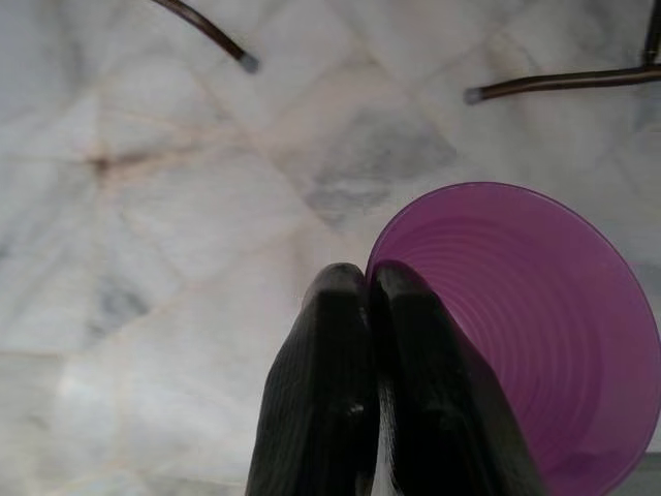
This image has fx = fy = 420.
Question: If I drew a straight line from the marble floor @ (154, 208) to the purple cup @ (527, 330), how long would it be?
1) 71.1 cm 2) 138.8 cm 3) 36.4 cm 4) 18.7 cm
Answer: 1)

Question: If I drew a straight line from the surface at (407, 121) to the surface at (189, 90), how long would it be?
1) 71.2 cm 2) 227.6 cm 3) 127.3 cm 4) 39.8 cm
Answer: 4)

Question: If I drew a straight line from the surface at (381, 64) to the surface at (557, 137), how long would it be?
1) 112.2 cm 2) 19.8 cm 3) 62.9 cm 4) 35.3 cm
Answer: 4)

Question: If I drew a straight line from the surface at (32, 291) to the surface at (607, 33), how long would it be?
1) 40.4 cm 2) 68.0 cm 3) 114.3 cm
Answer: 3)

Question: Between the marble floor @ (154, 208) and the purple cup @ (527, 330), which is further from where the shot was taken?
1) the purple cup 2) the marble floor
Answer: 2)

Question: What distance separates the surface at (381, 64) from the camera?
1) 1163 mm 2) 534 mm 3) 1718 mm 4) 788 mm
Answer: 4)

